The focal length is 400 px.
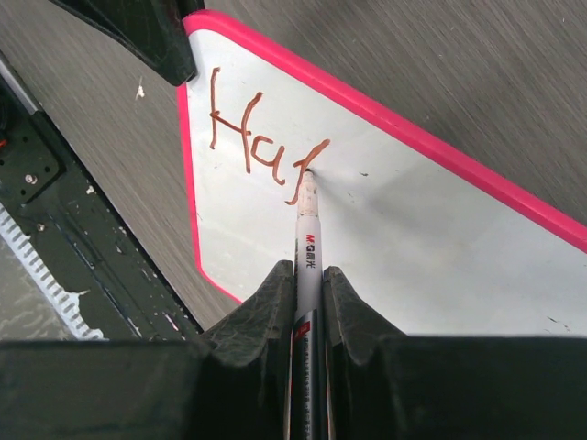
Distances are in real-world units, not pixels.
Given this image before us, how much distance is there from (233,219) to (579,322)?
19.1cm

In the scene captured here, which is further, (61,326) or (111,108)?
(61,326)

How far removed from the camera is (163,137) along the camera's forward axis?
409 mm

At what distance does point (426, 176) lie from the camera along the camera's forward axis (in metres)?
0.144

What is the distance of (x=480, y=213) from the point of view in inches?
5.57

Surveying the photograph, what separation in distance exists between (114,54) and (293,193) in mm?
321

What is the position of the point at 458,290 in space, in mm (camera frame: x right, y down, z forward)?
(77, 33, 180)

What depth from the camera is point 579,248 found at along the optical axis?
0.129 meters

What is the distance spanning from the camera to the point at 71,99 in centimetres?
42.9

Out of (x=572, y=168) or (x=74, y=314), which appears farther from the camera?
(x=74, y=314)

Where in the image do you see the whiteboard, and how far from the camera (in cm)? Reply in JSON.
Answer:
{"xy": [484, 267], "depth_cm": 15.9}

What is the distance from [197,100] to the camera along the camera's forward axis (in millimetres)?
187

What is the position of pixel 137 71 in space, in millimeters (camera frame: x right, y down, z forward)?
(-157, -149, 409)

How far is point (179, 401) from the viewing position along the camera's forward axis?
3.5 cm

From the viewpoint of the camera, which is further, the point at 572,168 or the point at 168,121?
the point at 168,121

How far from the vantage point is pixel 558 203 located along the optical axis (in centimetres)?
33.0

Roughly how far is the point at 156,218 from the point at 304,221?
304 millimetres

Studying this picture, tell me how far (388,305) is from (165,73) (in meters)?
0.164
